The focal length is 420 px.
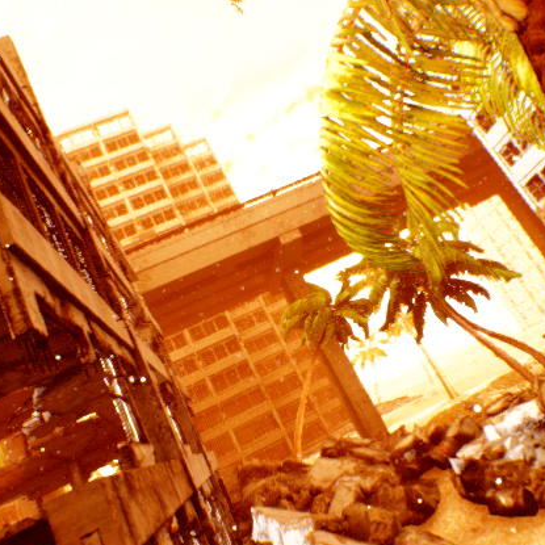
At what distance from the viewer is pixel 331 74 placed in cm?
336

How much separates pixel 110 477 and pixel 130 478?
61 centimetres

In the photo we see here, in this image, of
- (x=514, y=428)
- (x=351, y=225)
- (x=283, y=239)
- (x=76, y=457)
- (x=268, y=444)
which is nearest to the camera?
(x=351, y=225)

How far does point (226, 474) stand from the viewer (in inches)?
797

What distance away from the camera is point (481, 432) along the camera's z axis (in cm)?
1323

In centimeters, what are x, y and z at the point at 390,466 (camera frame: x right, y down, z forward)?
(393, 654, 1367)

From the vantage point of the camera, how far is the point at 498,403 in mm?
13929

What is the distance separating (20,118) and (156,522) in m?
9.67

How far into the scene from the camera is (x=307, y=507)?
14053 mm

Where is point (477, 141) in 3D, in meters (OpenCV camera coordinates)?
(16.30, -10.29, 35.64)

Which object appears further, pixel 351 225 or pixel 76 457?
pixel 76 457

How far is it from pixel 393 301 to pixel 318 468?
44.3 ft

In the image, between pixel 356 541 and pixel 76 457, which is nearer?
pixel 356 541

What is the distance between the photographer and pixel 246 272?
3453 cm

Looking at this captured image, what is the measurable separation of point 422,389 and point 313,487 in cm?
4434

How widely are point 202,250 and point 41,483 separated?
58.5 feet

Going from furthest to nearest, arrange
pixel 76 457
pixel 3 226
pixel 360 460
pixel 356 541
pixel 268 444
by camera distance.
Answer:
1. pixel 268 444
2. pixel 76 457
3. pixel 360 460
4. pixel 356 541
5. pixel 3 226

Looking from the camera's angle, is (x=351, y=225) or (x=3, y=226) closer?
(x=351, y=225)

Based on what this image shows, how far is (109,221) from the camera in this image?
50015mm

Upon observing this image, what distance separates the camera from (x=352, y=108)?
3248 mm

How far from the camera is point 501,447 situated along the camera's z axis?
1035 centimetres

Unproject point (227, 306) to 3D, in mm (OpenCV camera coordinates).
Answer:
(-4378, 3431, 40109)

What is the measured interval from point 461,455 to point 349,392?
65.1 ft
